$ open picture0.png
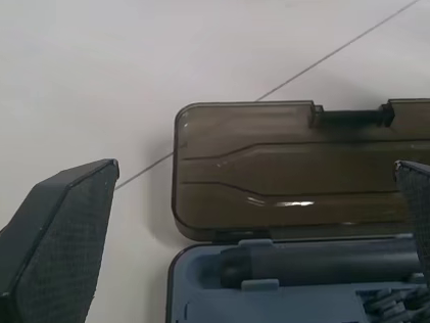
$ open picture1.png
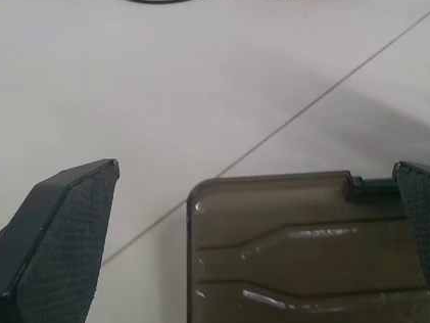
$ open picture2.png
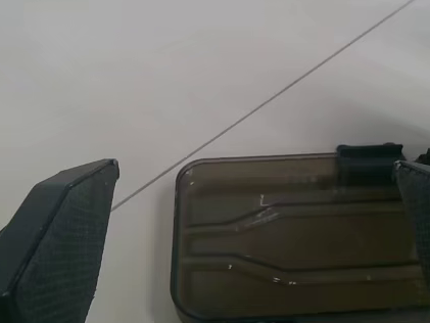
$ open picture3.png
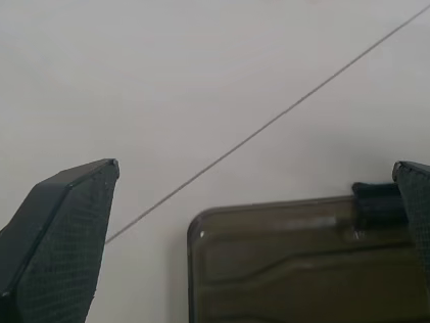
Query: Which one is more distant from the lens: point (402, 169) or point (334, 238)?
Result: point (334, 238)
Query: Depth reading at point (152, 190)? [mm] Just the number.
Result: 218
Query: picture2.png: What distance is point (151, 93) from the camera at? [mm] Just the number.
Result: 267
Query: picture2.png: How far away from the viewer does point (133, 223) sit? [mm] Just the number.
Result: 193
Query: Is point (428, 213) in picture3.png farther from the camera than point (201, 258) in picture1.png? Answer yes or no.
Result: No
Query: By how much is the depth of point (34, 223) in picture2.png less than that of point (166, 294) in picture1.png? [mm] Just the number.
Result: 119
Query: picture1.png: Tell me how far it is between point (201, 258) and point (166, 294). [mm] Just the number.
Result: 23
